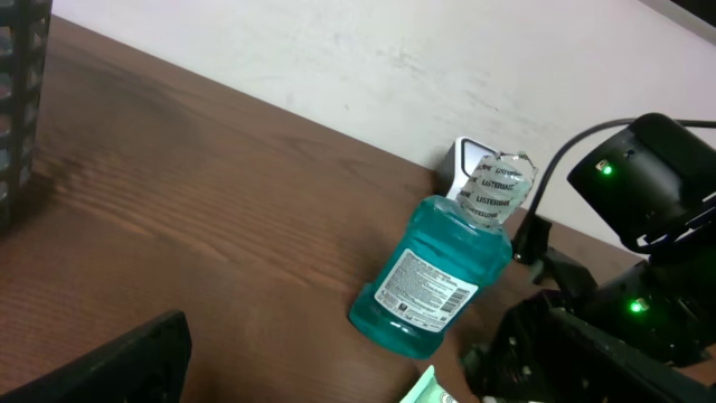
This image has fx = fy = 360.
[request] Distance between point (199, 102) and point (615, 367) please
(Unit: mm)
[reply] 536 mm
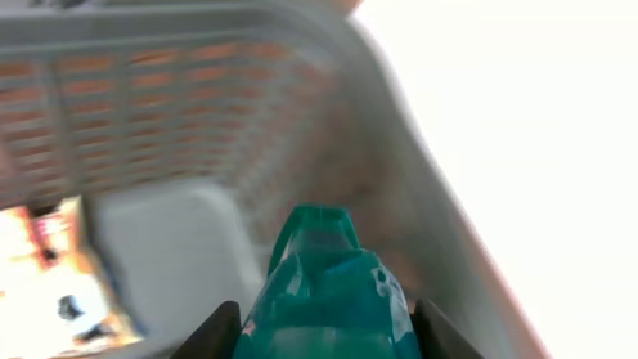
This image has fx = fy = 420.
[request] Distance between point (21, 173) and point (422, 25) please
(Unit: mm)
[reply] 507 mm
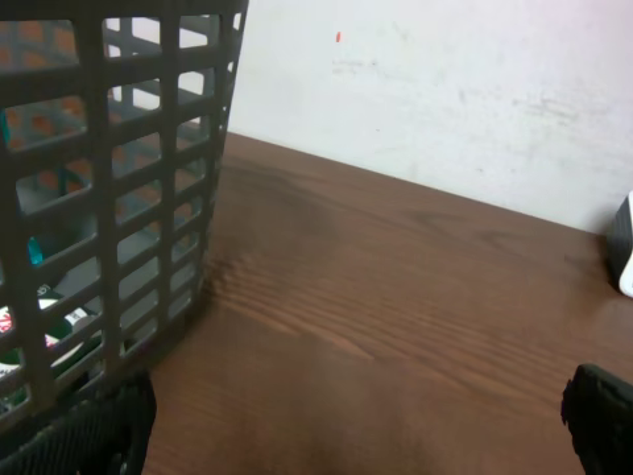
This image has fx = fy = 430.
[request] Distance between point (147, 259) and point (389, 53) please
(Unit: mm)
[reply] 447 mm
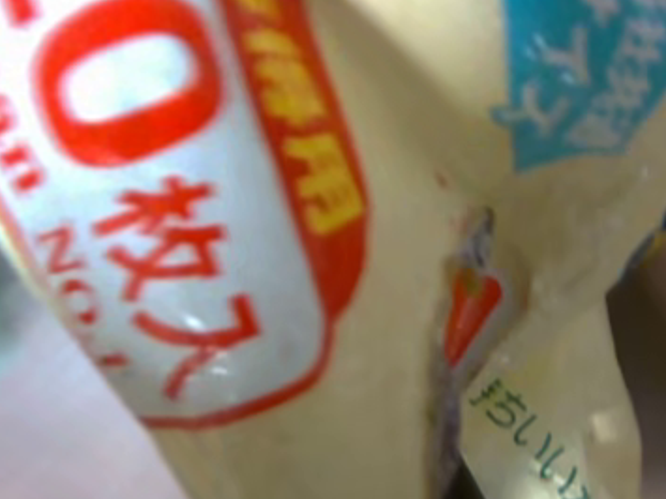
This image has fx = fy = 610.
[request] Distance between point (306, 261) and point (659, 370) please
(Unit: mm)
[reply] 129 mm
